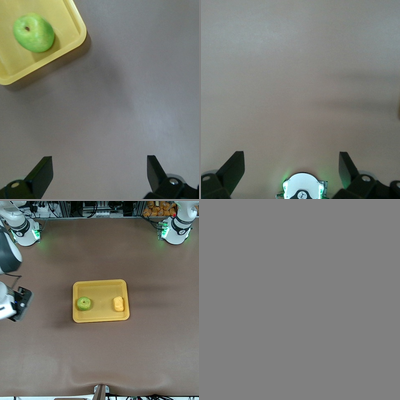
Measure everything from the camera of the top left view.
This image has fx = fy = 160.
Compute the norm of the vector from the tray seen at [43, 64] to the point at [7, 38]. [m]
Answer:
approx. 0.137 m
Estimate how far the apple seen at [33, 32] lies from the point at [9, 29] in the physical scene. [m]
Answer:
approx. 0.139 m
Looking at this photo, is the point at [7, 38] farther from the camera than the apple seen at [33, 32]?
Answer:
yes
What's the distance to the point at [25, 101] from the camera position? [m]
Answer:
approx. 0.434 m
